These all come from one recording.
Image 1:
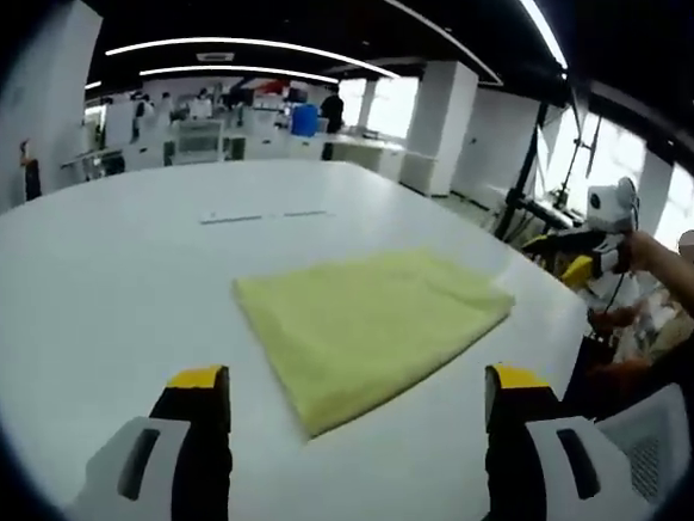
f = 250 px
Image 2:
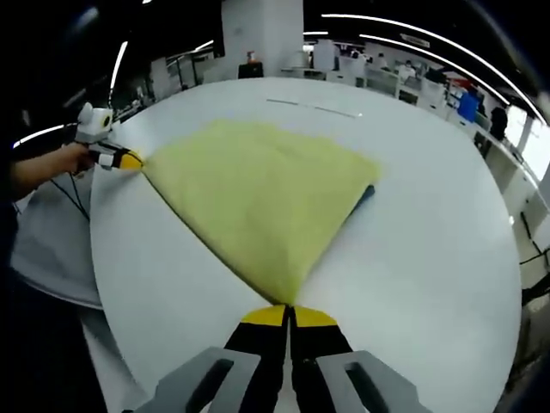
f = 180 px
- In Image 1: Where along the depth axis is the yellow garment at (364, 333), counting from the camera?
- 0.277 meters.
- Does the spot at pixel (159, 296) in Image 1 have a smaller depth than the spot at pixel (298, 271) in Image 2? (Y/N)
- N.
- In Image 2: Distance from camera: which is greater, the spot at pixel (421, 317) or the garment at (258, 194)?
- The garment at (258, 194).
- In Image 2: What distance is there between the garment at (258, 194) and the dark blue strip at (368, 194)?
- 0.125 meters.
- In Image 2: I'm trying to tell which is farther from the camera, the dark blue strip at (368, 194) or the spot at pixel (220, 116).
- The spot at pixel (220, 116).
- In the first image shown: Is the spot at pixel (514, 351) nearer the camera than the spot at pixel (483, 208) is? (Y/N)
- Y.
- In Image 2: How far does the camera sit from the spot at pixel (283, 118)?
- 0.362 meters.
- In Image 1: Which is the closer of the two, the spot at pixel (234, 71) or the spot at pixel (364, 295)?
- The spot at pixel (364, 295).
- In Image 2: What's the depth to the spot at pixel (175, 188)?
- 0.213 meters.
